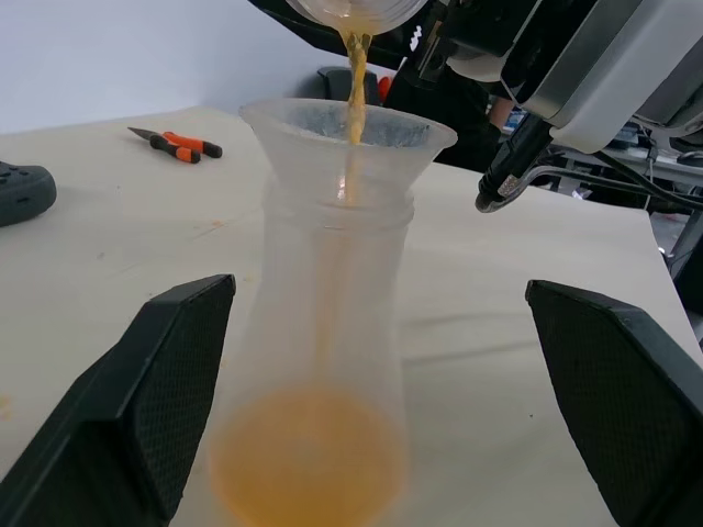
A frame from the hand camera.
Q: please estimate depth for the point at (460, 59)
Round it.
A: Around 14 centimeters
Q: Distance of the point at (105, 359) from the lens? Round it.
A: Around 6 centimeters
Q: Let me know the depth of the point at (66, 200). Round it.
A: Around 42 centimeters
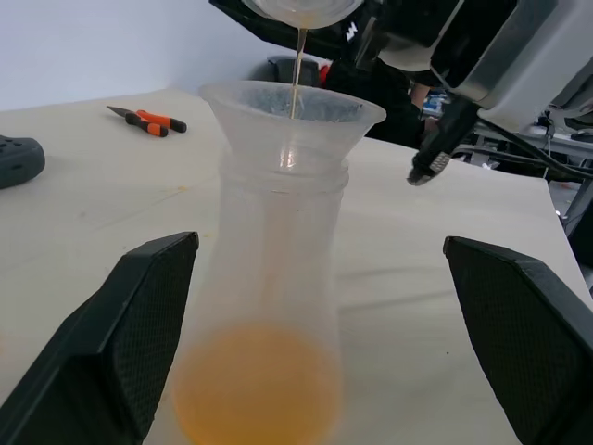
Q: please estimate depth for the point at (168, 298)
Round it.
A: Around 8 centimeters
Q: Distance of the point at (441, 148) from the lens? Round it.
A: Around 15 centimeters
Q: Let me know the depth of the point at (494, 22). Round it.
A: Around 10 centimeters
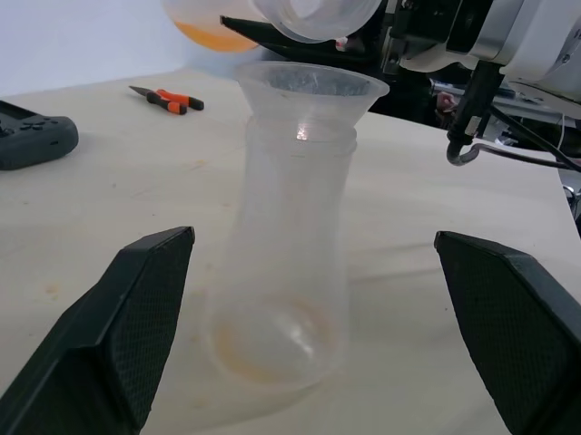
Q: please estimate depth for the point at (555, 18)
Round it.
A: Around 16 centimeters
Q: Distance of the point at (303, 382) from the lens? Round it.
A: Around 19 centimeters
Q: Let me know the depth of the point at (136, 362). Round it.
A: Around 6 centimeters
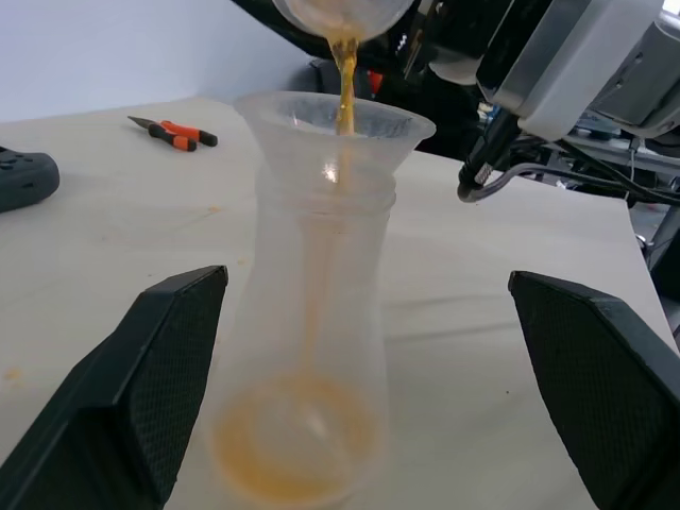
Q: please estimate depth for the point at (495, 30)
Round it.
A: Around 13 centimeters
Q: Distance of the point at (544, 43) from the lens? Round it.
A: Around 11 centimeters
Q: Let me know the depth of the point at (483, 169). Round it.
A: Around 16 centimeters
